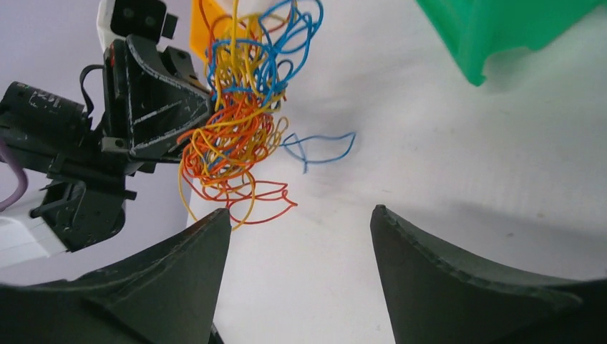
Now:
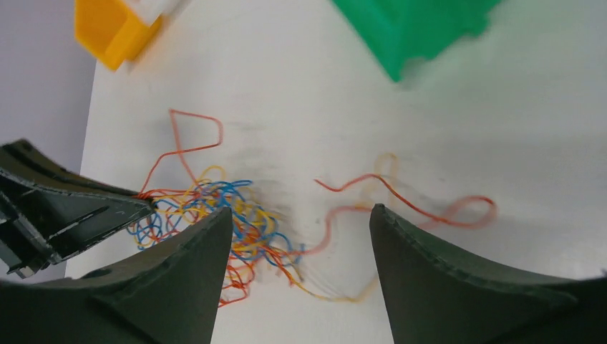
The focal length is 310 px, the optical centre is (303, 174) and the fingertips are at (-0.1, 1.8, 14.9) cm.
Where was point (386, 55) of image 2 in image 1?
[461, 53]
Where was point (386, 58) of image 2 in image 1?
[461, 57]
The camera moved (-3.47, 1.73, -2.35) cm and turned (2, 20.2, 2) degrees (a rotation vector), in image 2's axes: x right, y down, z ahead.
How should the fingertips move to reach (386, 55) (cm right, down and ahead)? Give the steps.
Match in image 1: (461, 53)
Lens distortion: small
Corrected for the turn = (461, 53) rotated by (-2, -20.2, -2) degrees = (335, 74)
Parallax in x = 335 - 386 = -51 px
Pixels from centre = 335 - 303 = 32 px
Depth = (focal length * move right - pixels from centre * move ahead) / parallax = (310 * (-3.47) - 32 * (-2.35)) / (-51) = (-1075.7 - (-75.2)) / (-51) = -1000.5 / (-51) = 19.6 cm
Right of the camera = (x - centre x) * depth / focal length = (386 - 303) * 19.6 / 310 = 5.2 cm
Down from the camera = (y - centre y) * depth / focal length = (55 - 174) * 19.6 / 310 = -7.5 cm
From the fingertips = (right, down, depth) - fingertips = (5.2, -7.5, 19.6) - (-0.1, 1.8, 14.9) = (5.3, -9.3, 4.7) cm
Between the fingers? no
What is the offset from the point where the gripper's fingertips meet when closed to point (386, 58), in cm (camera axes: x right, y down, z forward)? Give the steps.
Match in image 1: (461, 57)
Lens distortion: small
Corrected for the turn = (461, 57) rotated by (-2, -20.2, -2) degrees = (336, 77)
Parallax in x = 336 - 386 = -50 px
Pixels from centre = 336 - 303 = 33 px
Depth = (focal length * move right - pixels from centre * move ahead) / parallax = (310 * (-3.47) - 33 * (-2.35)) / (-50) = (-1075.7 - (-77.55)) / (-50) = -998.15 / (-50) = 20.0 cm
Right of the camera = (x - centre x) * depth / focal length = (386 - 303) * 20.0 / 310 = 5.4 cm
Down from the camera = (y - centre y) * depth / focal length = (58 - 174) * 20.0 / 310 = -7.5 cm
From the fingertips = (right, down, depth) - fingertips = (5.4, -7.5, 20.0) - (-0.1, 1.8, 14.9) = (5.5, -9.3, 5.1) cm
Between the fingers? no
